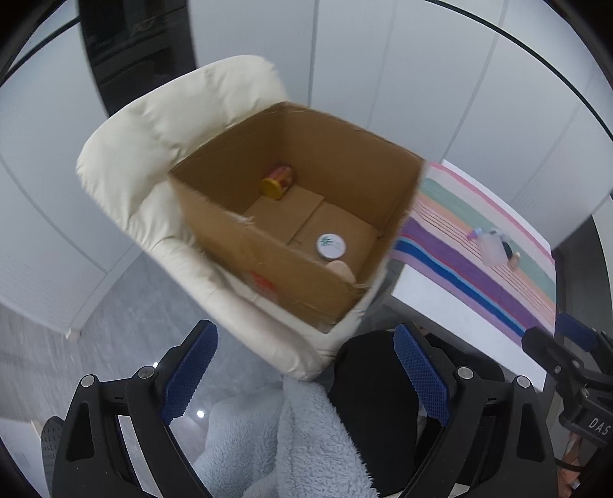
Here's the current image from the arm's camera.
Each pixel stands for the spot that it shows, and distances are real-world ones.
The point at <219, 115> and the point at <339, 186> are 313 mm apart.
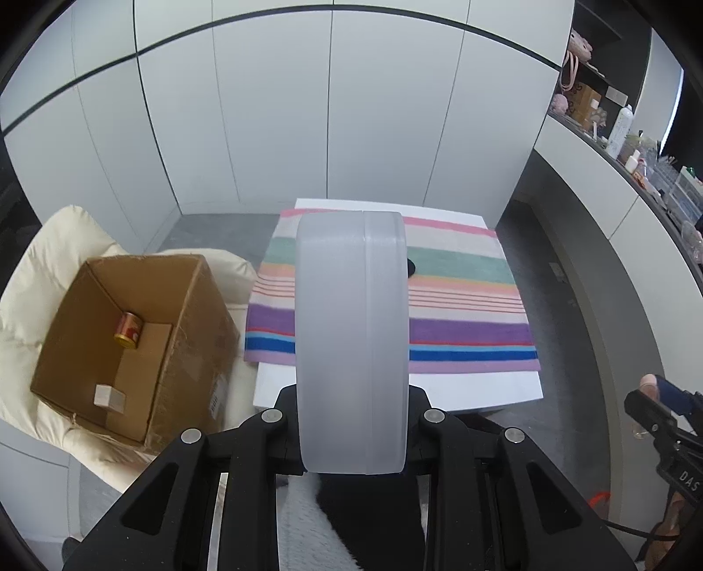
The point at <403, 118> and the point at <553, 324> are 1141 mm apart.
